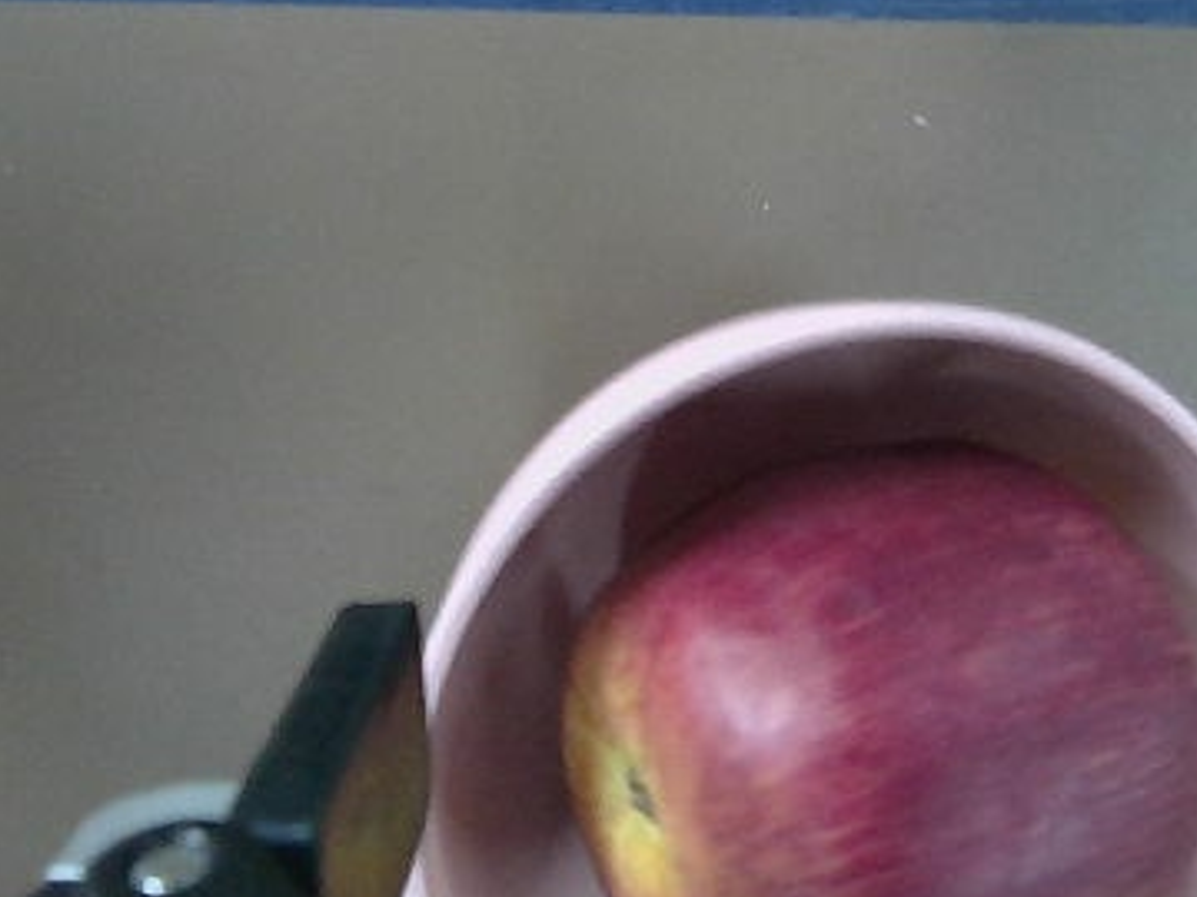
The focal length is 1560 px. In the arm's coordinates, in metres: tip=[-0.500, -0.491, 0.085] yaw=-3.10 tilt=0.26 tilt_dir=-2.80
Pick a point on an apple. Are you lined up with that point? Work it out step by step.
Apple: at (892, 735)
Where the gripper would land: (777, 562)
Gap right in the image ≈ 0.009 m
Gap up in the image ≈ -0.016 m
Image right, in the arm's axes = (cos(yaw), sin(yaw)) = (cos(-3.10), sin(-3.10)) = (-0.999, -0.042)
Image up, in the arm's axes = (-sin(yaw), cos(yaw)) = (0.042, -0.999)
Move = gap right × image right + gap up × image up = 0.009 × (-0.999, -0.042) + (-0.016) × (0.042, -0.999) = (-0.010, 0.016) m
New position = tip + move = (-0.500, -0.491) + (-0.010, 0.016) = (-0.510, -0.475) m
Distance to move = √((-0.010)² + 0.016²) = 0.019 m
Lined up (within 0.02 m)? 0.019 < 0.02, so yes
